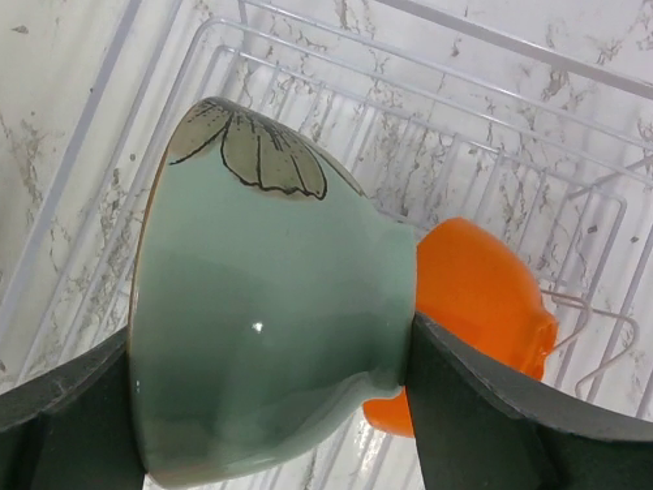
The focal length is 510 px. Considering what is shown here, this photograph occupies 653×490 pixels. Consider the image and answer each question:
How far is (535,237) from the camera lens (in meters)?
0.345

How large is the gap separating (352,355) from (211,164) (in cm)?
5.4

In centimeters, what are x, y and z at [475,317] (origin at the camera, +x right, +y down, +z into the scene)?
(6.3, 3.1, 22.3)

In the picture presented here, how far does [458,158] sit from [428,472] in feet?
0.851

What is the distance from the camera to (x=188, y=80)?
13.69 inches

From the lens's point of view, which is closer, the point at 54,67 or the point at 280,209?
the point at 280,209

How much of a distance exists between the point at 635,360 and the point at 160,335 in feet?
1.106

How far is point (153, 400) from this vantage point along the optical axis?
105mm

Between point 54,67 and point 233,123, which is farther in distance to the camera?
point 54,67

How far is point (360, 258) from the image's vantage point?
0.395 feet

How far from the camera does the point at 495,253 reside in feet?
0.776

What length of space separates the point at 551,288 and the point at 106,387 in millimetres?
311

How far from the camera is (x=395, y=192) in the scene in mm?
345

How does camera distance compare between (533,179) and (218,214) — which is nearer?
(218,214)

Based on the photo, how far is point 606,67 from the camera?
355 mm

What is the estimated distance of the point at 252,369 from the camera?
10.6 cm

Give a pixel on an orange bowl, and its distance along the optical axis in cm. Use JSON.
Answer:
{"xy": [480, 309], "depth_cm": 22.3}

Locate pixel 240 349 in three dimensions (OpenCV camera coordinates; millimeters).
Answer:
(-18, 22, 105)
